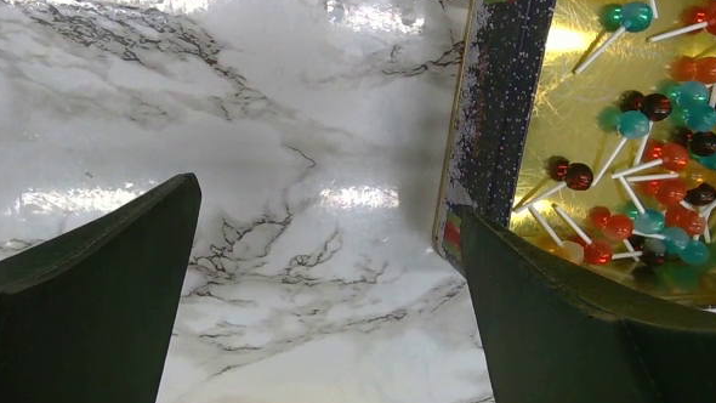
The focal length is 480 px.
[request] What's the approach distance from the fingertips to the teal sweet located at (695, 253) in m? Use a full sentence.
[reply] The gripper's remaining advance to be level with the teal sweet located at (695, 253) is 0.048m.
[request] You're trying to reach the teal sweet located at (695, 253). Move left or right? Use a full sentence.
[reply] Measured against the claw, the teal sweet located at (695, 253) lies right.
